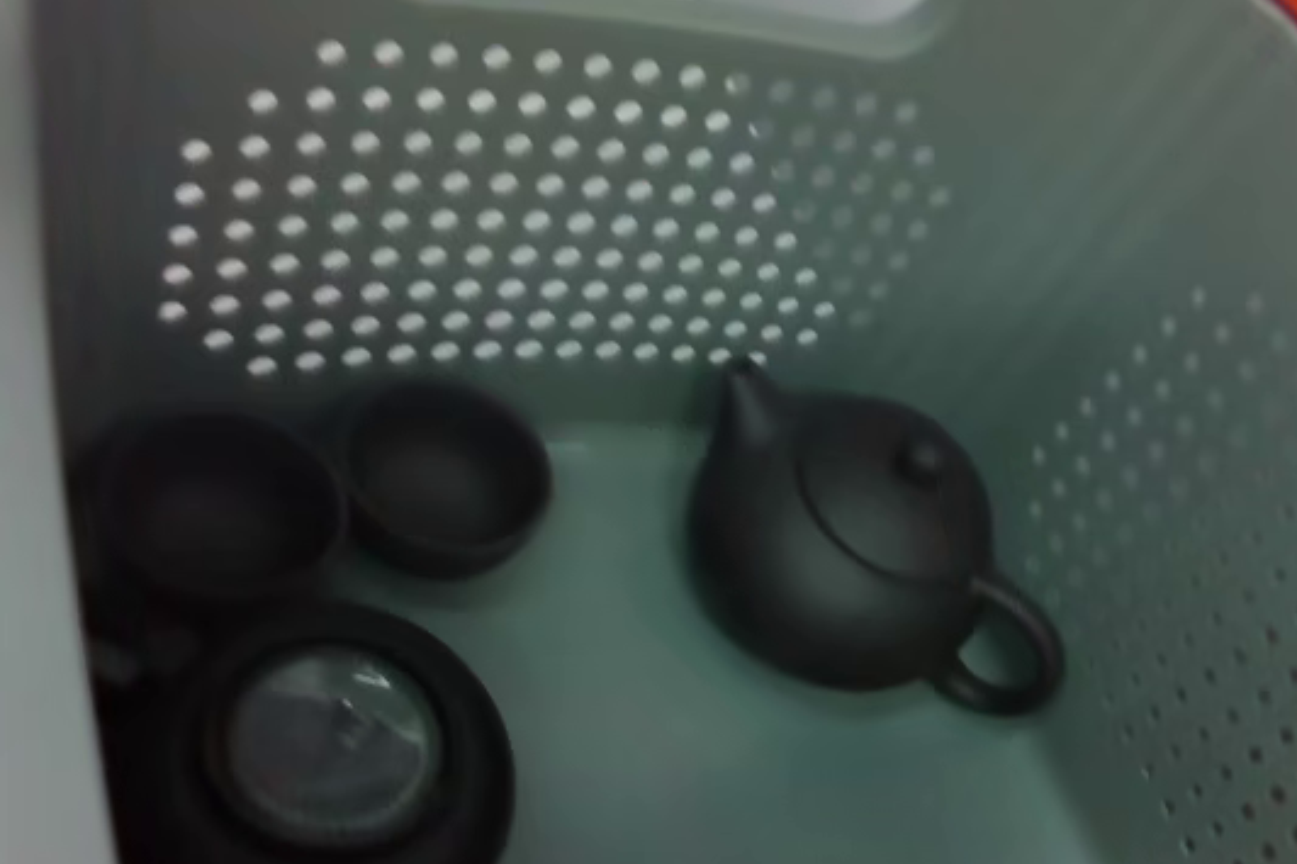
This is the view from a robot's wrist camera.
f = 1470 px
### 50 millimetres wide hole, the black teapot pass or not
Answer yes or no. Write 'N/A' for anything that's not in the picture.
no

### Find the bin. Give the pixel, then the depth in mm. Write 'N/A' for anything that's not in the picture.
(611, 210), 320 millimetres

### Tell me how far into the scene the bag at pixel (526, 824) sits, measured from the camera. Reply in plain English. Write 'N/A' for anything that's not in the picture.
N/A

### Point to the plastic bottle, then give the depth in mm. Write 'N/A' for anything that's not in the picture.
N/A

